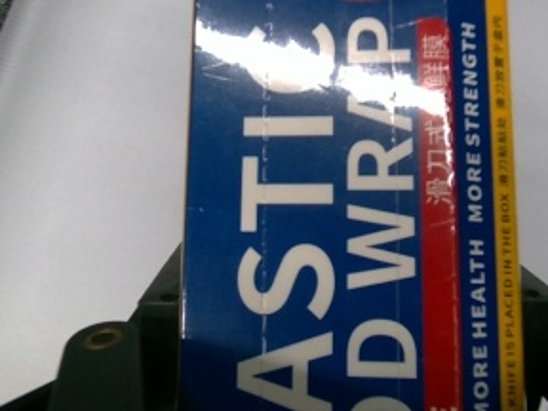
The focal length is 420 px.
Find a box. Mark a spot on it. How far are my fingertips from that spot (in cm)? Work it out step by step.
Where the fingertips would meet: pixel (328, 252), depth: about 11.2 cm
Box: pixel (322, 229), depth: about 7.2 cm
Ahead = object depth - fingertip depth = 7.2 - 11.2 = -4.0 cm
Right of the fingertips: about -0.4 cm
Down from the fingertips: about -0.6 cm
Total distance = sqrt(ahead^2 + right^2 + down^2) = sqrt((-4.0)^2 + (-0.4)^2 + (-0.6)^2) = 4.1 cm
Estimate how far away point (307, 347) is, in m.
0.070
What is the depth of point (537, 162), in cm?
22.3
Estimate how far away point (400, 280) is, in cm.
7.1
